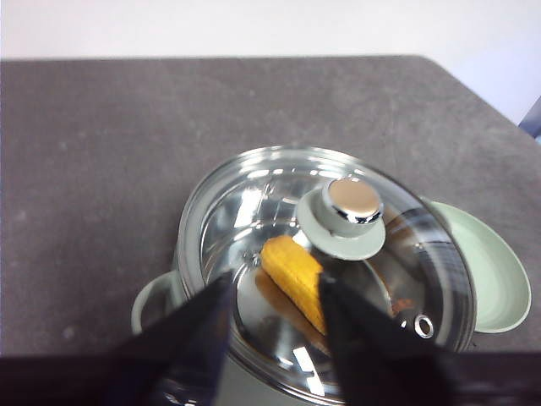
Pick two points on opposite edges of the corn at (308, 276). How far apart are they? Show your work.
Real size ≈ 4.6 cm
Endpoints: (286, 296), (321, 265)
Apparent size = sqrt((321 - 286)^2 + (296 - 265)^2) = 47 px
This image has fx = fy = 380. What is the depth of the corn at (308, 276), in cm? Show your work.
Depth = focal length * real size / apparent size = 380 * 4.6 / 47 = 37.2 cm
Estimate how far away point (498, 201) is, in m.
0.65
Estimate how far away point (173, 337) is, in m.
0.09
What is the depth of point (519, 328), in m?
0.47
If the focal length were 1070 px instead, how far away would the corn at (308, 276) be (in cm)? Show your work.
Depth = focal length * real size / apparent size = 1070 * 4.6 / 47 = 104.7 cm
